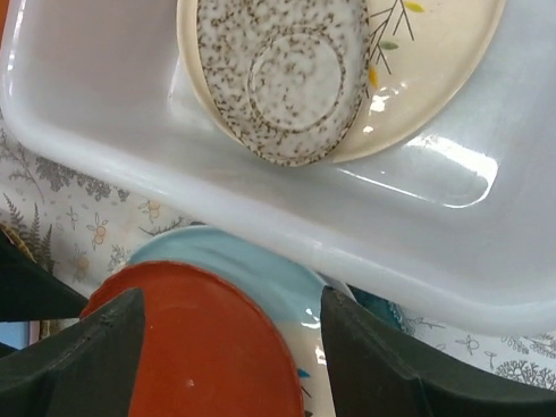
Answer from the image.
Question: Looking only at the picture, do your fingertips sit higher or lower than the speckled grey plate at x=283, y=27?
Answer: Lower

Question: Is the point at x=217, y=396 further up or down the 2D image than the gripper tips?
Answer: Down

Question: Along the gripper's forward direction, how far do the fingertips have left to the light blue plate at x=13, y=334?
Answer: Around 10.5 cm

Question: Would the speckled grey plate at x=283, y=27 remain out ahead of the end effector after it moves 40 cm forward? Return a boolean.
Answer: False

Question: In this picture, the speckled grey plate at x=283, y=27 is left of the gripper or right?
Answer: Right

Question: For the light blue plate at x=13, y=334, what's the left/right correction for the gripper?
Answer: Left 19.5 cm

